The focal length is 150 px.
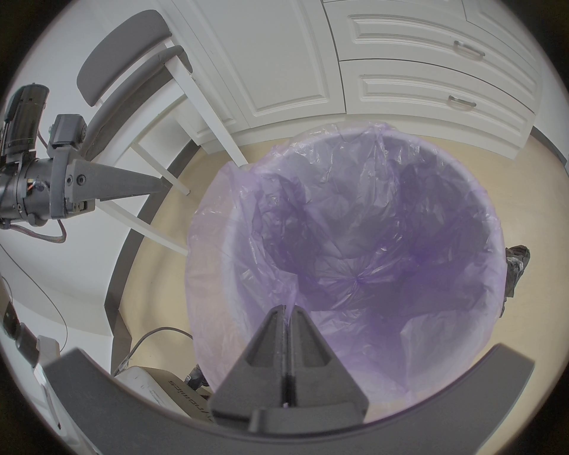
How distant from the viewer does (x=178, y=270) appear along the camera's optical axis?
0.47 metres

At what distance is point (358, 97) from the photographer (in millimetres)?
369

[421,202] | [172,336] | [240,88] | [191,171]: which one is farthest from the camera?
[191,171]

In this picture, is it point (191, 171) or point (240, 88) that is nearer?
point (240, 88)

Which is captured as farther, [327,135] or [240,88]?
[240,88]

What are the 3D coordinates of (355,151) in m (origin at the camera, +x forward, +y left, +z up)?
(0.136, -0.071, 0.076)

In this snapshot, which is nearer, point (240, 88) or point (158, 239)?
point (158, 239)

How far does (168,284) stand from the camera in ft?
1.51

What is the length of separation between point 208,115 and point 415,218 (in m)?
0.37

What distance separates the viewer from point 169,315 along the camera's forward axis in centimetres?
39.7

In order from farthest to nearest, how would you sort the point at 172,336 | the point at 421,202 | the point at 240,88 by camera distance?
the point at 240,88
the point at 172,336
the point at 421,202

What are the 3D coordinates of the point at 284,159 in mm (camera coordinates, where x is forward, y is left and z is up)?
(143, 0, 67)

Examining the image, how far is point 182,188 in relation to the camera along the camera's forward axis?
661mm

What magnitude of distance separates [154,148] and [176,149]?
0.16 meters

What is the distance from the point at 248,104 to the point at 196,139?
1.348ft

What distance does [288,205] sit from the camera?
0.526 ft

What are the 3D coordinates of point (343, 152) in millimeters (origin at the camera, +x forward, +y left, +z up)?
(139, -59, 75)

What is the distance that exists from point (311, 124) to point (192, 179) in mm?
675

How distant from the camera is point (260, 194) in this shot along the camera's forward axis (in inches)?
5.51

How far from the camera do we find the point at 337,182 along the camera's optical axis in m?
0.15

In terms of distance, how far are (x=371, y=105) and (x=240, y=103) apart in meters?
0.48

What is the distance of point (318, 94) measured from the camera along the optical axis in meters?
0.40

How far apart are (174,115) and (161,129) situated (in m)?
0.24
